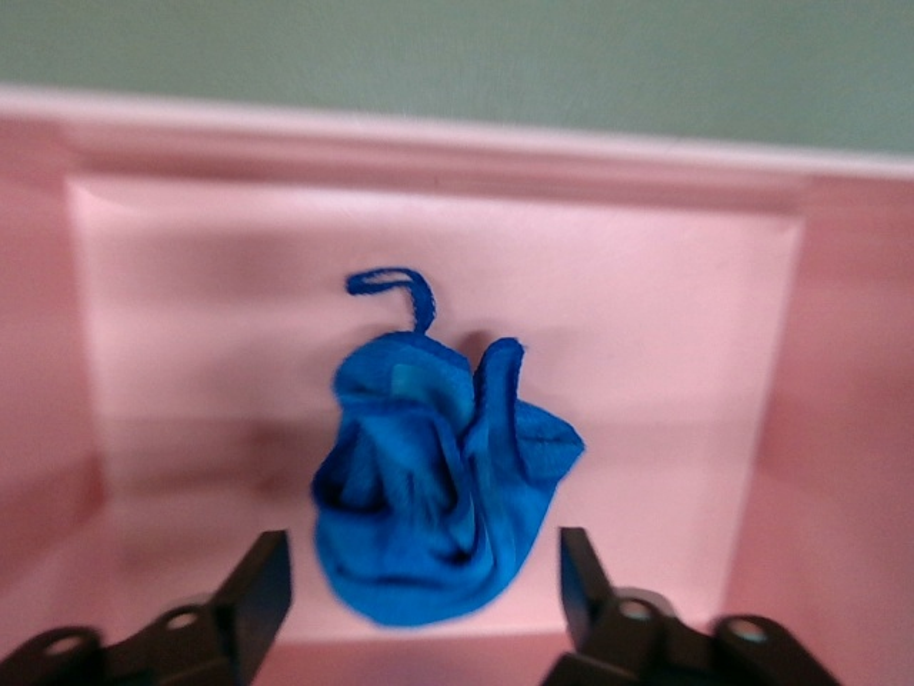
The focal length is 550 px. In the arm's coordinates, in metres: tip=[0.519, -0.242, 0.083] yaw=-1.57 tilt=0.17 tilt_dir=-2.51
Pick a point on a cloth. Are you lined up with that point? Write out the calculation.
Cloth: pixel (436, 485)
Where the gripper would land: (418, 481)
Gap right in the picture ≈ 0.006 m
Gap up in the picture ≈ -0.002 m
Picture right, in the arm's axes = (cos(yaw), sin(yaw)) = (cos(-1.57), sin(-1.57)) = (0.001, -1.000)
Picture up, in the arm's axes = (-sin(yaw), cos(yaw)) = (1.000, 0.001)
Move = gap right · picture right + gap up · picture up = 0.006 · (0.001, -1.000) + (-0.002) · (1.000, 0.001) = (-0.002, -0.006) m
Target = tip + move = (0.519, -0.242) + (-0.002, -0.006) = (0.517, -0.248) m
Distance to move = √((-0.002)² + (-0.006)²) = 0.006 m
Lined up (within 0.02 m)? 0.006 < 0.02, so yes
